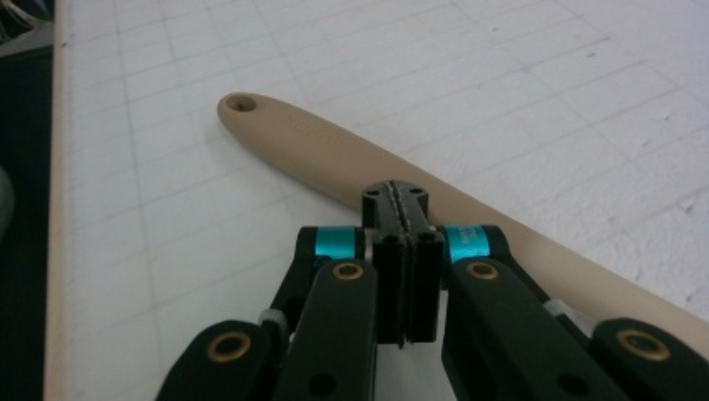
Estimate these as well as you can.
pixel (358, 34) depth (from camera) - 0.177 m
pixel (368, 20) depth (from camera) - 0.183 m
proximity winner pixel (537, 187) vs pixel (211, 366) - pixel (211, 366)
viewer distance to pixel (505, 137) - 0.137 m
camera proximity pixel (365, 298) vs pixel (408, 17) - pixel (365, 298)
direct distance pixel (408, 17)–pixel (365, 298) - 0.165 m
